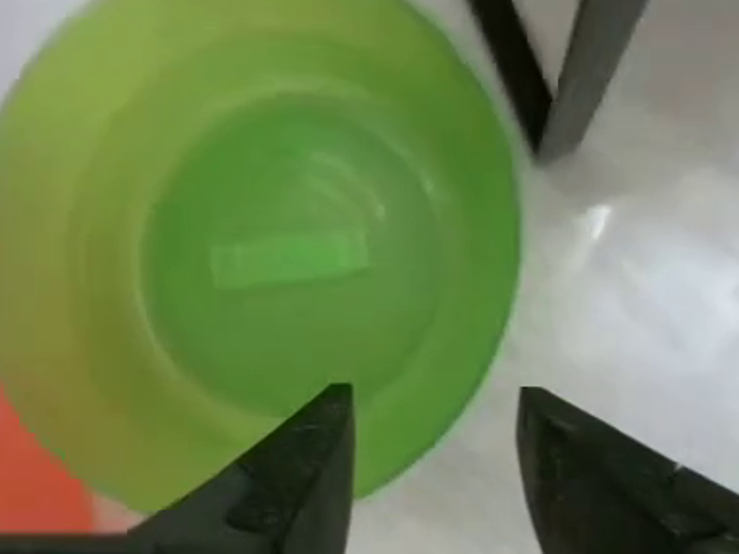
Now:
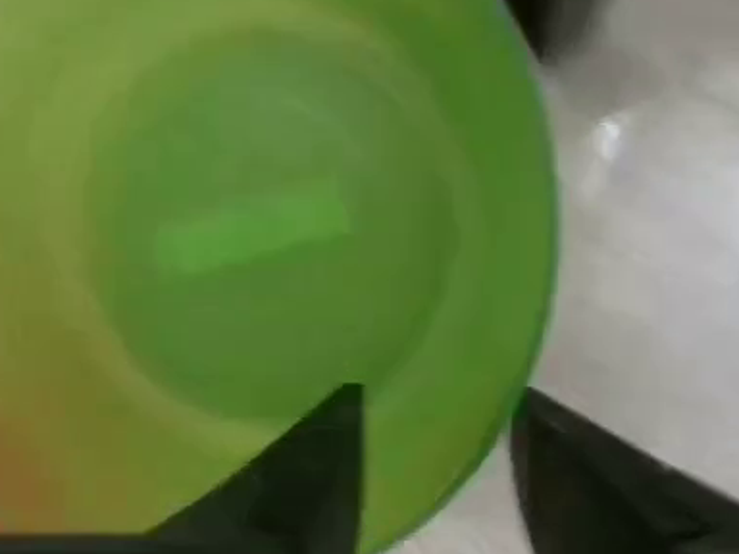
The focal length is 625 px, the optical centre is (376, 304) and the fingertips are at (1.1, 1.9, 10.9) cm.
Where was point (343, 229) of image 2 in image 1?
[358, 266]
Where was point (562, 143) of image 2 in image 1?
[543, 222]
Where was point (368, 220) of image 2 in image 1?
[379, 261]
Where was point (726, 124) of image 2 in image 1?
[694, 227]
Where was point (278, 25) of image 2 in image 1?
[319, 99]
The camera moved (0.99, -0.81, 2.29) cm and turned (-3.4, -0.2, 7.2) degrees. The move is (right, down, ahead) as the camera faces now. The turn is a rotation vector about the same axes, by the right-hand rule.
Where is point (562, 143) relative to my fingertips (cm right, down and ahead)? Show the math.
In image 1: (543, 222)
Lens distortion: too large to triangulate
Depth by eye ≈ 14.0 cm
Right of the camera = (x - centre x) * depth / focal length = (562 - 376) * 14.0 / 625 = 4.2 cm
Down from the camera = (y - centre y) * depth / focal length = (143 - 304) * 14.0 / 625 = -3.6 cm
Offset = (right, down, depth) - fingertips = (4.2, -3.6, 14.0) - (1.1, 1.9, 10.9) = (3.1, -5.5, 3.1) cm
If I closed now, would that point be between the fingertips? no
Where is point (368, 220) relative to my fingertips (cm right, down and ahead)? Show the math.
In image 1: (379, 261)
Lens distortion: small
Without the rotation = (379, 261) rotated by (3.4, 0.2, -7.2) degrees = (373, 223)
Parallax in x = 373 - 368 = 5 px, too small to triangulate
Depth by eye ≈ 14.8 cm
Right of the camera = (x - centre x) * depth / focal length = (368 - 376) * 14.8 / 625 = -0.2 cm
Down from the camera = (y - centre y) * depth / focal length = (220 - 304) * 14.8 / 625 = -2.0 cm
Offset = (right, down, depth) - fingertips = (-0.2, -2.0, 14.8) - (1.1, 1.9, 10.9) = (-1.3, -3.9, 3.9) cm
If I closed now, would that point be between the fingertips? no
